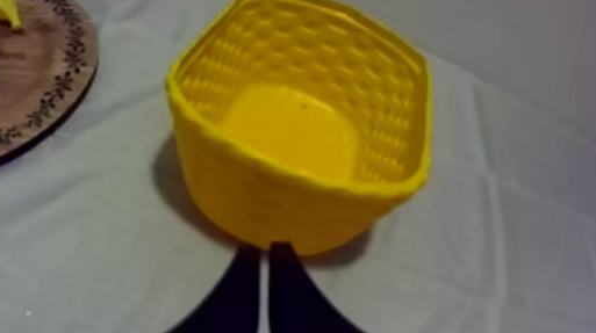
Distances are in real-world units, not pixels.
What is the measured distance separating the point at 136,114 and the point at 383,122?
222 mm

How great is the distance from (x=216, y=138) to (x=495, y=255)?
307 millimetres

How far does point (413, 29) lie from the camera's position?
0.608 m

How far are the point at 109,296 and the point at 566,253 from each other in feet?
1.535

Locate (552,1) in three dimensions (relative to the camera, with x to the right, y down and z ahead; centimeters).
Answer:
(36.1, -22.9, 53.5)

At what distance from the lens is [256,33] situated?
0.402m

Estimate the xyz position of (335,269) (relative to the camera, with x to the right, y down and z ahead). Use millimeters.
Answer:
(29, 80, 344)

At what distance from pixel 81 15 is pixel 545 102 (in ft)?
2.182

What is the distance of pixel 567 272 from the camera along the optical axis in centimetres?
42.9

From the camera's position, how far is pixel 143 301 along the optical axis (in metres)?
0.277

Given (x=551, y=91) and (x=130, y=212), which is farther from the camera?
(x=551, y=91)

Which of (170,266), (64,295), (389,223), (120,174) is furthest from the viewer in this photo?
(389,223)

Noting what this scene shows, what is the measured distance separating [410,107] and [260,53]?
15.0 centimetres

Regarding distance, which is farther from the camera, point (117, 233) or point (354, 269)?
point (354, 269)

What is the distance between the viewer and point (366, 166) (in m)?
0.395

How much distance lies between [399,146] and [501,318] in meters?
0.184

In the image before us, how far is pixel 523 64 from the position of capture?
608 mm

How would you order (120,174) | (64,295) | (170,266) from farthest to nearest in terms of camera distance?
(120,174)
(170,266)
(64,295)

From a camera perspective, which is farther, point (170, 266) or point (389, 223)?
point (389, 223)

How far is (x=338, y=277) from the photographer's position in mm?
341

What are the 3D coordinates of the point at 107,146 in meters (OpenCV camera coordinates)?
(-0.156, -0.016, 0.347)

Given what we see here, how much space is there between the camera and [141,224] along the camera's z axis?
314 mm

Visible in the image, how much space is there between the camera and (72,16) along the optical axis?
420mm
